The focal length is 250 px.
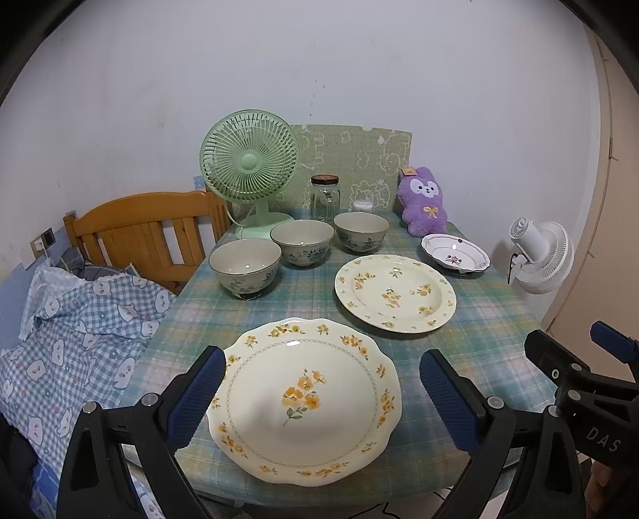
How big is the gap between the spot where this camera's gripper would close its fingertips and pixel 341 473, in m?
0.140

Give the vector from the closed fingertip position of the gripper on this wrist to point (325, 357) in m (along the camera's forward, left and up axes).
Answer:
(0.173, -0.005, -0.066)

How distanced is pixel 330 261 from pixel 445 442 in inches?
15.91

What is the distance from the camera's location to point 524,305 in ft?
1.270

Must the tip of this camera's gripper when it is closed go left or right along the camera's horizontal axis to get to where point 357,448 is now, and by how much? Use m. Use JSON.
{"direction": "right", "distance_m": 0.035}

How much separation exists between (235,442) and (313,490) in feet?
0.299

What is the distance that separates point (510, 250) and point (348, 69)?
0.921 m

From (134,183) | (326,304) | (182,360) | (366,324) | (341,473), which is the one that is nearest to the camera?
(341,473)

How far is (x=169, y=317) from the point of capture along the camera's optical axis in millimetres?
366

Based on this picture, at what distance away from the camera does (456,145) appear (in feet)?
2.013

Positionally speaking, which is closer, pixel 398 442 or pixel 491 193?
pixel 398 442

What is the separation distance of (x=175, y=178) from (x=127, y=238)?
1.175 ft

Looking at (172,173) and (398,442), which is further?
(172,173)

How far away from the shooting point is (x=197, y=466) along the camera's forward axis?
17.7cm

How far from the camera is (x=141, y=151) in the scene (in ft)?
1.970

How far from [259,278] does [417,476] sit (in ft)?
1.120

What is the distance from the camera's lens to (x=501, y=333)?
0.333 m

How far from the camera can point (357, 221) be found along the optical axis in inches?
22.56

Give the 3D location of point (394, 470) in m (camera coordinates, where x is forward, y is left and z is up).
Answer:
(0.187, -0.074, -0.196)

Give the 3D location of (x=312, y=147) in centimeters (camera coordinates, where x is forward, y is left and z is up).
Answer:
(64.5, 2.7, 38.2)

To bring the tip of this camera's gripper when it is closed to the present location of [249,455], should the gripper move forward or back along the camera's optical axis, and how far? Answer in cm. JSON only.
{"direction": "forward", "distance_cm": 5.2}

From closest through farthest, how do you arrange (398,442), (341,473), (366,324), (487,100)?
1. (341,473)
2. (398,442)
3. (366,324)
4. (487,100)

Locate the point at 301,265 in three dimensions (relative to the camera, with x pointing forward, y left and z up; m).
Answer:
(0.483, 0.041, 0.026)

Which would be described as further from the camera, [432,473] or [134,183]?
[134,183]

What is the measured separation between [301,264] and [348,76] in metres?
0.557

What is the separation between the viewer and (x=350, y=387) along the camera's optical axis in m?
0.268

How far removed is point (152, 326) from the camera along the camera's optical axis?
0.623m
